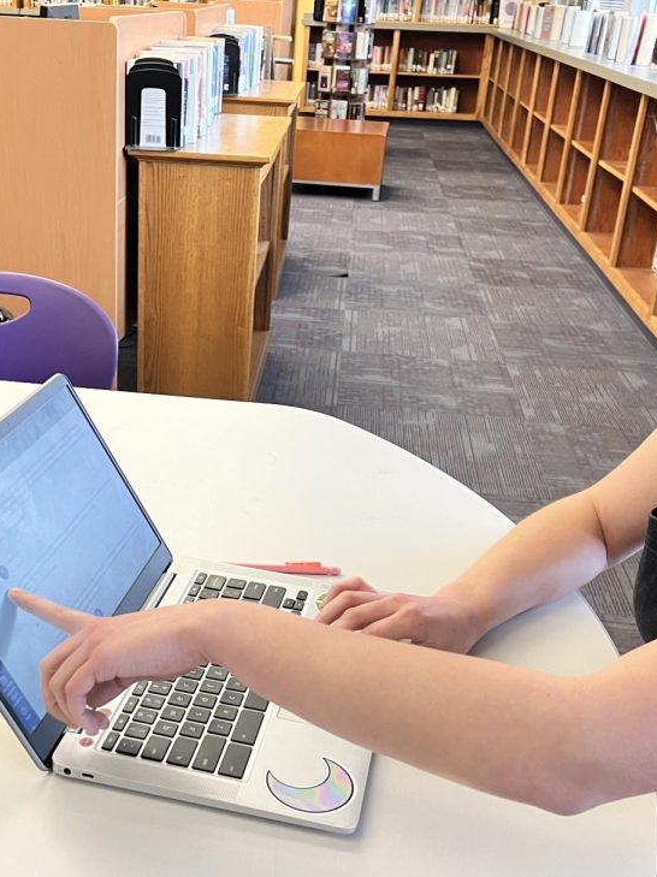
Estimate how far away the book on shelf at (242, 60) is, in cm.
455.9
